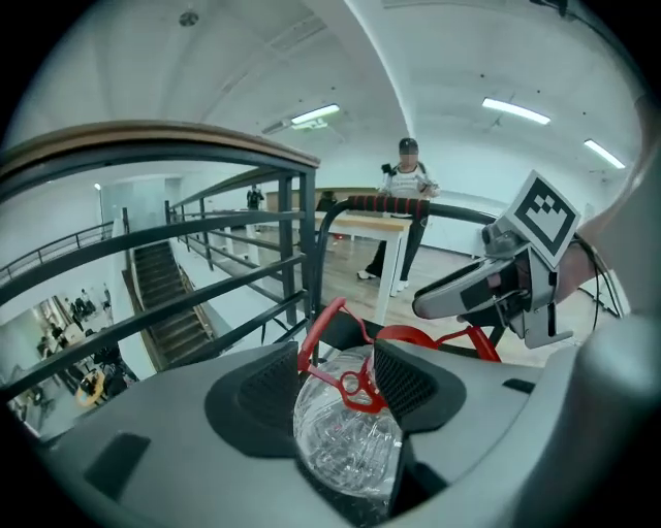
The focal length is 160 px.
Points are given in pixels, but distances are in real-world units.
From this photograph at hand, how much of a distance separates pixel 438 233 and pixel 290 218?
401.6cm

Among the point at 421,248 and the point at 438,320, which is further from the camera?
the point at 421,248

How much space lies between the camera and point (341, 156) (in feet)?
13.276

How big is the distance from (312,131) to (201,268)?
196.16 inches

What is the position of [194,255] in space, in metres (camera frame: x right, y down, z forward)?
(-2.511, -0.161, 2.193)

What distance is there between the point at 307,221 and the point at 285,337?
0.536 m

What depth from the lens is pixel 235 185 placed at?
865mm

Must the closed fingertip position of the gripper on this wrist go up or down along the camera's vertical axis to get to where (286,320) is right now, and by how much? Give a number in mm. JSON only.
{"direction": "down", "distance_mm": 315}

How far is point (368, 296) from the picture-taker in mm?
1536

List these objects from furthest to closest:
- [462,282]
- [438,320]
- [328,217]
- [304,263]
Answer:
[438,320] > [304,263] > [328,217] > [462,282]

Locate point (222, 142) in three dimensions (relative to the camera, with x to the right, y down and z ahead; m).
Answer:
(-0.274, -0.291, 0.266)

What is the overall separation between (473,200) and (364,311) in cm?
378.0

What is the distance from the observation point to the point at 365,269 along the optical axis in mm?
2000

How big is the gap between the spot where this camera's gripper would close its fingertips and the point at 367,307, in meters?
1.315

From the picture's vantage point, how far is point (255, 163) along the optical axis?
38.7cm

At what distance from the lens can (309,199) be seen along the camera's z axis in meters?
0.603

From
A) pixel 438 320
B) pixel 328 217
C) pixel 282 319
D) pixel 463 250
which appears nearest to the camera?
pixel 328 217

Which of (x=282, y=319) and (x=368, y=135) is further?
(x=368, y=135)

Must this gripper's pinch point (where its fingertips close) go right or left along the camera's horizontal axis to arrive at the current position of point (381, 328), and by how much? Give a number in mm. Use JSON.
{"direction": "right", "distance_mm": 104}

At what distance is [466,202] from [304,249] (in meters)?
4.100

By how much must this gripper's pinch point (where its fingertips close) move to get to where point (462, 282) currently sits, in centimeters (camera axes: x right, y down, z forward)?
(11.7, -3.6, 2.2)

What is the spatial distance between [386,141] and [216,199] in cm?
542.7

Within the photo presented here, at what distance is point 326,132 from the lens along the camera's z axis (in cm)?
390.5

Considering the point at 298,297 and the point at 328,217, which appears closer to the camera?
the point at 328,217

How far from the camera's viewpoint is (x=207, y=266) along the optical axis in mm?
1784

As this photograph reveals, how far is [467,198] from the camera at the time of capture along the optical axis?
285.7cm

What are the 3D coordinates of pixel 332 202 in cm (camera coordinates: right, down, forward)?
(-9.0, -104.1, 252.6)
